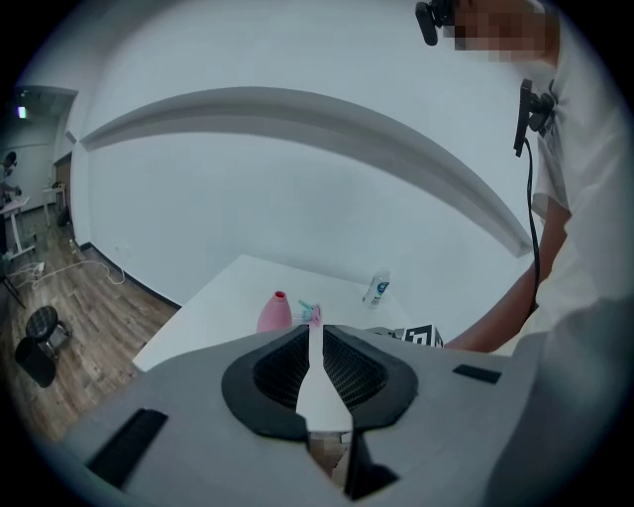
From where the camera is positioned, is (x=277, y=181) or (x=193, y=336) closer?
(x=193, y=336)

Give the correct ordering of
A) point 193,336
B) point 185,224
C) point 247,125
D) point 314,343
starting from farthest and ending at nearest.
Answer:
point 185,224 > point 247,125 > point 314,343 > point 193,336

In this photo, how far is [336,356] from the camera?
9.1 cm

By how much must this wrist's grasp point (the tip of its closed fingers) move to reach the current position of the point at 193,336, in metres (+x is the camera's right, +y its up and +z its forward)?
(-0.302, -0.141, 0.156)

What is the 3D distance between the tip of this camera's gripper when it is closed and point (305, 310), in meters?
0.388

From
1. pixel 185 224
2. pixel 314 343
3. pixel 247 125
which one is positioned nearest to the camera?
pixel 314 343

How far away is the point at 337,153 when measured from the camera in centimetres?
59.5

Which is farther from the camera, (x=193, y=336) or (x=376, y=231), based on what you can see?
(x=376, y=231)

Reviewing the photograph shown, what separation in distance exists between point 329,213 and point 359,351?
0.665 metres

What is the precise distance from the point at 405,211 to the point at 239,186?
32.90 inches

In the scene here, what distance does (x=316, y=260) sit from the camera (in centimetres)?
77.0

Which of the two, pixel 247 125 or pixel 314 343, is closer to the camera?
pixel 314 343

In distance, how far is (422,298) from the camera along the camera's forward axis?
0.843m

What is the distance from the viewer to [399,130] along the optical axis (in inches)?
18.02

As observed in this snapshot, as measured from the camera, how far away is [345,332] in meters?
0.097

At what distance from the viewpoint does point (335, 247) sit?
743 millimetres

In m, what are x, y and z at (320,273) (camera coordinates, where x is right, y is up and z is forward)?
(0.012, -0.105, 0.793)

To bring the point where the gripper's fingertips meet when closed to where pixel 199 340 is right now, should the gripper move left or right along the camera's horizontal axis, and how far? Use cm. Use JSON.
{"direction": "left", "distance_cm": 28.4}

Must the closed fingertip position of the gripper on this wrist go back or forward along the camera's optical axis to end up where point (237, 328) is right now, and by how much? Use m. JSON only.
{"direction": "forward", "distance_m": 0.227}

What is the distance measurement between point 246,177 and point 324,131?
426 mm

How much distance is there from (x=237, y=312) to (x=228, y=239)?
50.9 centimetres

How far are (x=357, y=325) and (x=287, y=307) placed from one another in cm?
29.2

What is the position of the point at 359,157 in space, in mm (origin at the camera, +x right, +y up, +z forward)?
(186, 439, 597)

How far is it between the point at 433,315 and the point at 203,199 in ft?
5.478

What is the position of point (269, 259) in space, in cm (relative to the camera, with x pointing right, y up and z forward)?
(-25.7, -3.0, 77.4)

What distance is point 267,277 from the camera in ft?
1.958

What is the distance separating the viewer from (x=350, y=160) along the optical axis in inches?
23.77
